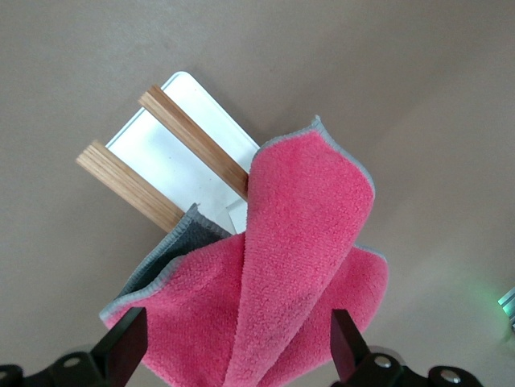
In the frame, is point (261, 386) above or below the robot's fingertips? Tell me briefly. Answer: Point (261, 386) appears below the robot's fingertips in the frame.
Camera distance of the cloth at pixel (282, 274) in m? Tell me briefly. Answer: About 0.171 m from the camera.
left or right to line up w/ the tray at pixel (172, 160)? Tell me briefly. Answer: Left, I think.
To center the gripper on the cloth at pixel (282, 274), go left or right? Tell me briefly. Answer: Right, judging by the image.
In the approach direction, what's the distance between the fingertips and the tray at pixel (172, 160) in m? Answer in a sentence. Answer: That'd be 0.132 m.
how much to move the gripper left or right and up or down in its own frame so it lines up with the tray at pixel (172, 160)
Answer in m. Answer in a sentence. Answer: Go 0.071 m to the left and 0.084 m up.
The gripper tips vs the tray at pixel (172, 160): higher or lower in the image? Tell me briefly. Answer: In the image, the gripper tips appear lower than the tray at pixel (172, 160).
